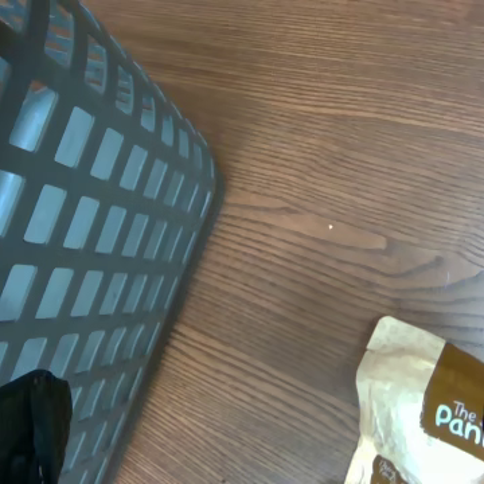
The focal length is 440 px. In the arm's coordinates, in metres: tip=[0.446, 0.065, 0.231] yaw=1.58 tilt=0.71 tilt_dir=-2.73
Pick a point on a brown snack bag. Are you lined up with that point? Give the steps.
Brown snack bag: at (422, 382)
Spot straight below the gripper: (371, 348)
Gap right in the image ≈ 0.031 m
Gap up in the image ≈ -0.018 m
Image right, in the arm's axes = (cos(yaw), sin(yaw)) = (cos(1.58), sin(1.58)) = (-0.009, 1.000)
Image up, in the arm's axes = (-sin(yaw), cos(yaw)) = (-1.000, -0.009)
Move = gap right * image right + gap up * image up = 0.031 * (-0.009, 1.000) + (-0.018) * (-1.000, -0.009) = (0.018, 0.031) m
Goal = tip + move = (0.446, 0.065) + (0.018, 0.031) = (0.464, 0.096) m
Distance to move = sqrt(0.018^2 + 0.031^2) = 0.036 m
Lined up (within 0.02 m)? 0.036 >= 0.02, so no
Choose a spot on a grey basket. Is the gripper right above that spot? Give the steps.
Grey basket: at (34, 186)
Spot straight below the gripper: (371, 348)
Gap right in the image ≈ -0.115 m
Gap up in the image ≈ 0.071 m
Image right, in the arm's axes = (cos(yaw), sin(yaw)) = (cos(1.58), sin(1.58)) = (-0.009, 1.000)
Image up, in the arm's axes = (-sin(yaw), cos(yaw)) = (-1.000, -0.009)
Move = gap right * image right + gap up * image up = -0.115 * (-0.009, 1.000) + 0.071 * (-1.000, -0.009) = (-0.070, -0.116) m
Goal = tip + move = (0.446, 0.065) + (-0.070, -0.116) = (0.376, -0.051) m
Distance to move = sqrt((-0.070)^2 + (-0.116)^2) = 0.135 m
Lined up (within 0.02 m)? 0.135 >= 0.02, so no
